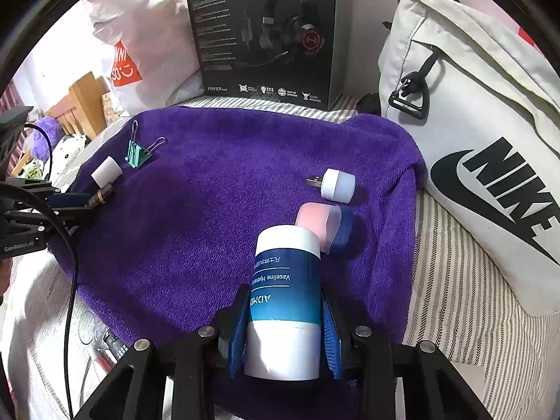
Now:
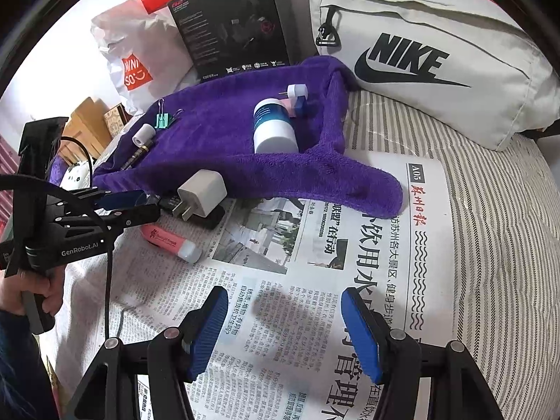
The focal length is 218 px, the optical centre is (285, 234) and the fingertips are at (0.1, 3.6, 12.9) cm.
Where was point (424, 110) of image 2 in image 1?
[496, 262]
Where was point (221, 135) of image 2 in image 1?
[201, 241]
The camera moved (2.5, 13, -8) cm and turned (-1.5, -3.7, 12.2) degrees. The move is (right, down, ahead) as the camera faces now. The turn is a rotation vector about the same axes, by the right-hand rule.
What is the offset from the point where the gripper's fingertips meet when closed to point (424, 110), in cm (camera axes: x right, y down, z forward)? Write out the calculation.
Same point in image 1: (496, 262)
Lens distortion: too large to triangulate
Depth ≈ 19.4 cm
Right of the camera ≈ 17.0 cm
Down from the camera ≈ -15.1 cm
Offset = (right, down, depth) - fingertips = (17.0, -15.1, 19.4) - (0.1, 3.6, 12.9) = (16.9, -18.7, 6.5) cm
Is that point where the fingertips would close? no
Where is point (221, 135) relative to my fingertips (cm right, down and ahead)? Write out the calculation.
Same point in image 1: (201, 241)
Lens distortion: too large to triangulate
Depth ≈ 23.4 cm
Right of the camera ≈ -7.6 cm
Down from the camera ≈ -11.9 cm
Offset = (right, down, depth) - fingertips = (-7.6, -11.9, 23.4) - (0.1, 3.6, 12.9) = (-7.7, -15.5, 10.5) cm
Is that point where the fingertips would close? no
